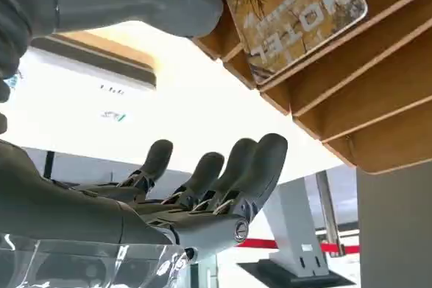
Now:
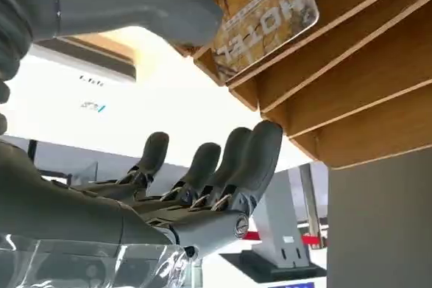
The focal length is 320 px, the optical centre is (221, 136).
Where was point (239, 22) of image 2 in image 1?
[275, 20]
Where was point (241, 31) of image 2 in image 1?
[277, 29]
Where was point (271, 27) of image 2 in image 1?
[312, 24]
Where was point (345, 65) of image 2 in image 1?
[382, 64]
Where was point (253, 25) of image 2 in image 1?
[291, 22]
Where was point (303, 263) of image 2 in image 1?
[323, 272]
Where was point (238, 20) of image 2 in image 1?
[273, 18]
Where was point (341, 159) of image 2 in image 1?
[376, 163]
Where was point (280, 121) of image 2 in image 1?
[312, 125]
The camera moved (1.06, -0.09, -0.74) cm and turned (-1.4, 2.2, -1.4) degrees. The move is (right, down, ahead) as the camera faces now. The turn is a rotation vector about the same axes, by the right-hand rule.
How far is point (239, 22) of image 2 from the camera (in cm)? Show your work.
Same point in image 1: (275, 20)
Lens distortion: small
With the camera's turn undone = (275, 20) rotated by (1.4, -2.2, 1.4) degrees = (266, 13)
Shift in x = 266 - 239 = 27 px
Pixels from centre = 266 - 221 = 45 px
Depth = (focal length · move right - pixels from centre · move ahead) / shift = (320 · 1.06 - 45 · (-0.74)) / 27 = (339.2 - (-33.3)) / 27 = 372.5 / 27 = 13.8 cm
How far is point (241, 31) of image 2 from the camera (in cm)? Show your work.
Same point in image 1: (277, 29)
Lens distortion: small
With the camera's turn undone = (277, 29) rotated by (1.4, -2.2, 1.4) degrees = (268, 22)
Shift in x = 268 - 241 = 27 px
Pixels from centre = 268 - 221 = 47 px
Depth = (focal length · move right - pixels from centre · move ahead) / shift = (320 · 1.06 - 47 · (-0.74)) / 27 = (339.2 - (-34.78)) / 27 = 373.98 / 27 = 13.9 cm
